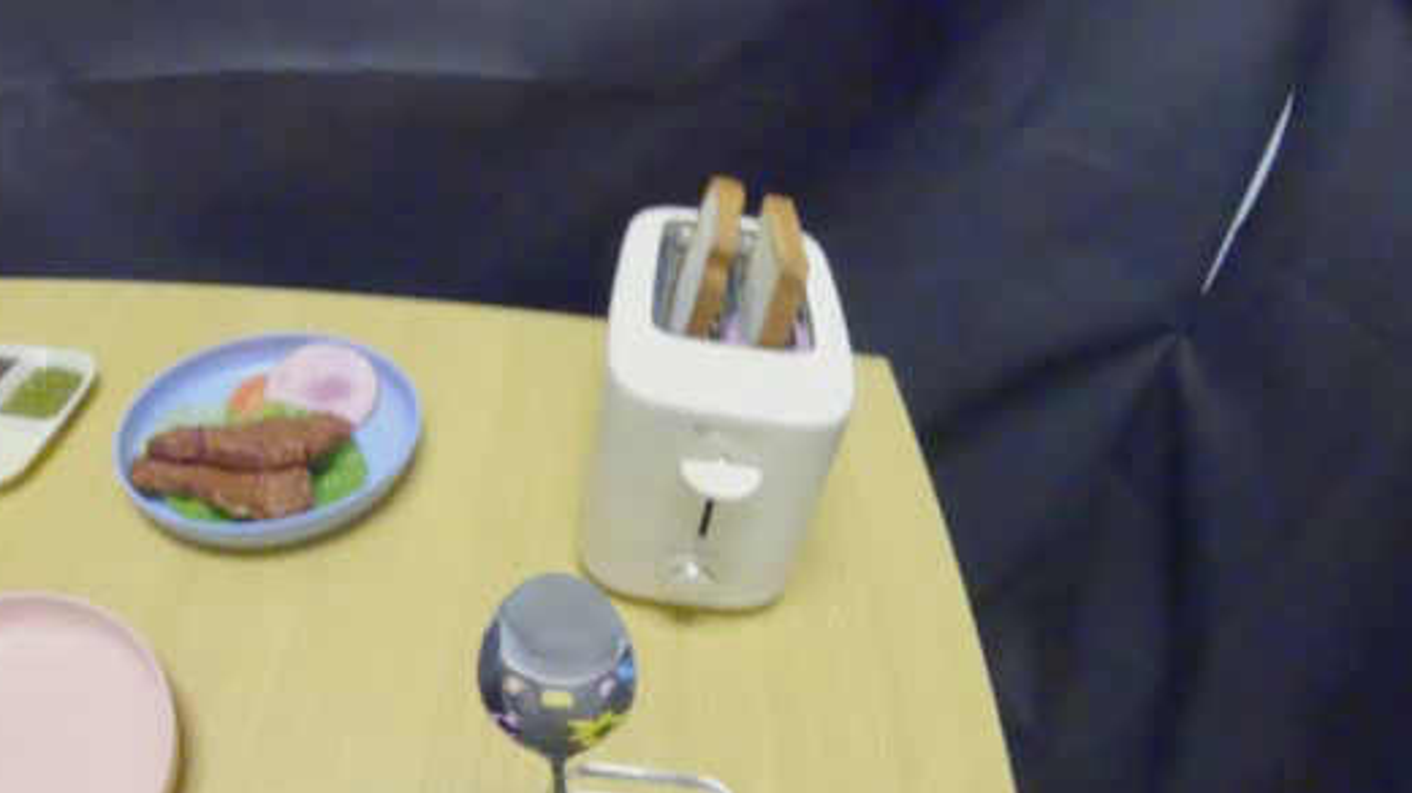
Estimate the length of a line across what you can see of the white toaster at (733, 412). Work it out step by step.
Physical span ≈ 11.3 cm
Edges: (605, 396), (842, 426)
Span in pixels = √((842 - 605)² + (426 - 396)²) = 239 px
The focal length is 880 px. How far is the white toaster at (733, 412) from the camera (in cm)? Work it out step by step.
Distance from the camera = focal length × physical span / span in pixels = 880 × 11.3 / 239 = 41.6 cm
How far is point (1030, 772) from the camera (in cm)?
102.5
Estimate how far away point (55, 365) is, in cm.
59.1
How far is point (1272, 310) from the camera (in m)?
0.625
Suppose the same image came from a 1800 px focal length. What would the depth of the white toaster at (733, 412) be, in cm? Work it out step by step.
Distance from the camera = focal length × physical span / span in pixels = 1800 × 11.3 / 239 = 85.1 cm
